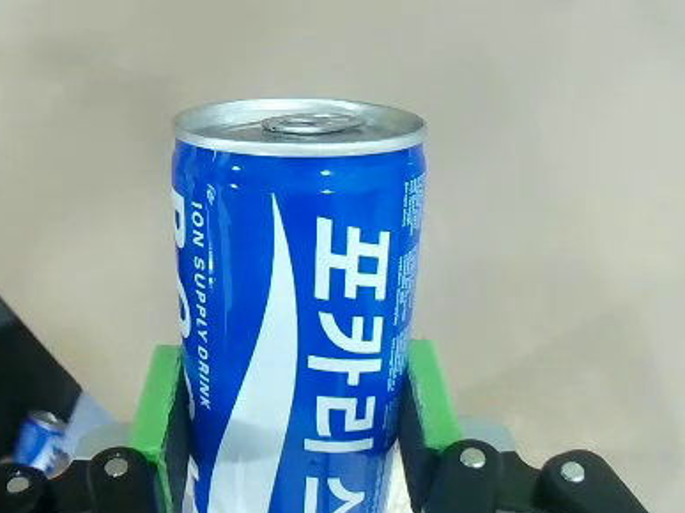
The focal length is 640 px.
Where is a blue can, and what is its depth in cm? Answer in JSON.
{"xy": [296, 276], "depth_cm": 10.8}
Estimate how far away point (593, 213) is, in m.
0.384
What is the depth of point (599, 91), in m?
0.356
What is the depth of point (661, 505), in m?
0.467
